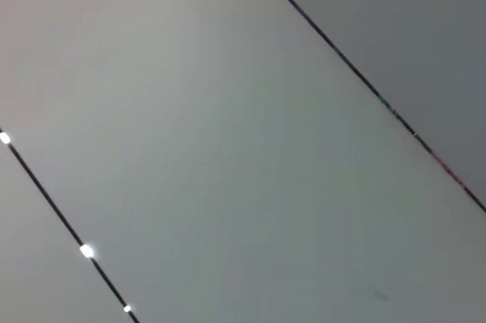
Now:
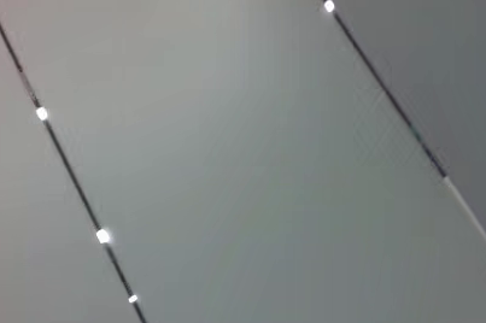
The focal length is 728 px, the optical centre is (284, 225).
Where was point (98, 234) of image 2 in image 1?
[81, 249]
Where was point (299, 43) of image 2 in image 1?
[250, 25]
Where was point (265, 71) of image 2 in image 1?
[220, 59]
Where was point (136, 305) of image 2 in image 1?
[132, 314]
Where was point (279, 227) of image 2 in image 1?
[259, 212]
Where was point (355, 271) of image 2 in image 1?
[341, 243]
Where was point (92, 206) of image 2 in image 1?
[70, 223]
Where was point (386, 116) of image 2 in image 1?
[347, 84]
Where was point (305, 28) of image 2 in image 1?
[253, 8]
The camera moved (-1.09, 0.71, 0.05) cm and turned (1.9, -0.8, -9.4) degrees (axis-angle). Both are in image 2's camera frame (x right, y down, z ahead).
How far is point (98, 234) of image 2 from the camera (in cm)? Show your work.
In image 1: (81, 249)
Lens distortion: small
Without the rotation = (81, 249) rotated by (-1.9, 0.8, 9.4) degrees = (89, 240)
Shift in x = 89 − 98 = -9 px, too small to triangulate
Depth by eye ≈ 88.7 cm
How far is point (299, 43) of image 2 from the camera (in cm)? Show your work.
In image 1: (250, 25)
Lens distortion: small
Without the rotation = (250, 25) rotated by (-1.9, 0.8, 9.4) degrees = (291, 49)
Shift in x = 291 − 299 = -8 px, too small to triangulate
Depth by eye ≈ 100.8 cm
